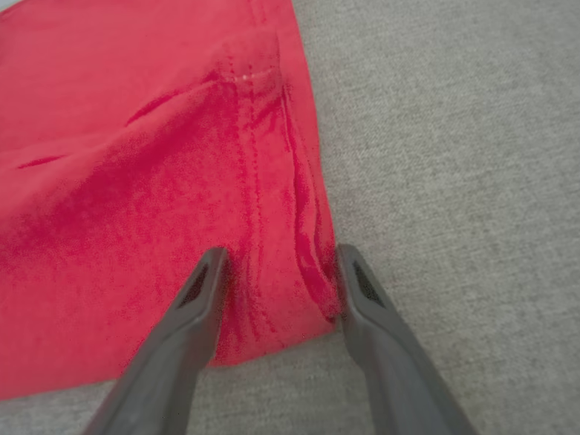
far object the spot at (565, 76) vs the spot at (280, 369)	spot at (565, 76)
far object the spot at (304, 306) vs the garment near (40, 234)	garment near (40, 234)
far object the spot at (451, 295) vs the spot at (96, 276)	spot at (96, 276)
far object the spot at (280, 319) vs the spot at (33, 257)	spot at (33, 257)
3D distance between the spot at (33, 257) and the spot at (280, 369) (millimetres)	96
